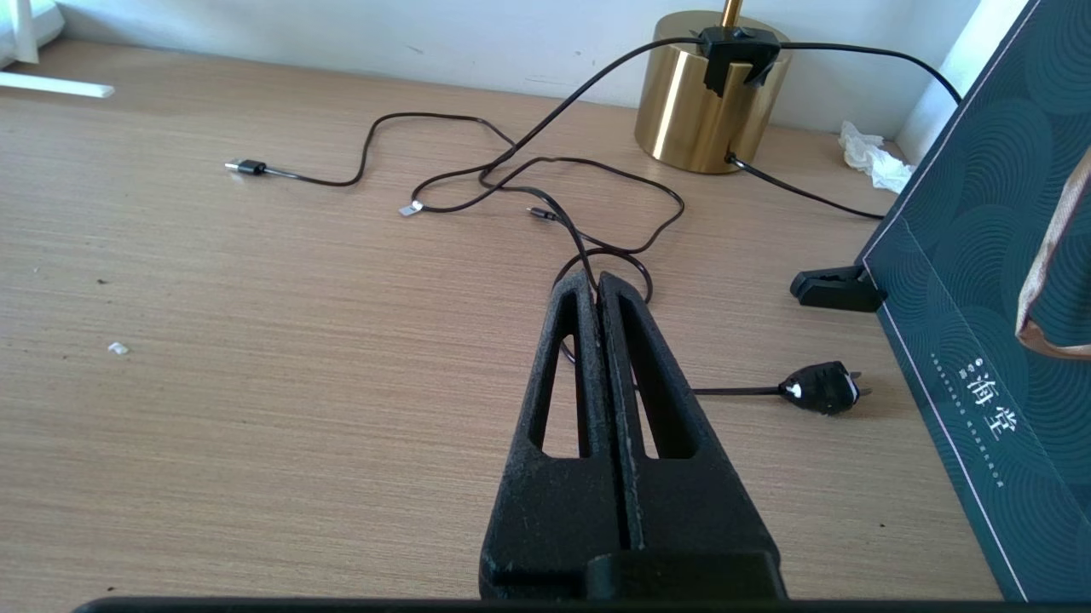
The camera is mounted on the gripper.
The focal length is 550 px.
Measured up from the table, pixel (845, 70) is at 6.5 cm.
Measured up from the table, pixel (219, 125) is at 0.0 cm.
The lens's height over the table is 27.0 cm.
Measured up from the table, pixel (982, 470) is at 2.1 cm.
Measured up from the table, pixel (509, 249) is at 0.0 cm.
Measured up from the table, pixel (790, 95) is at 3.3 cm.
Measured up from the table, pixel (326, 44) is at 2.6 cm.
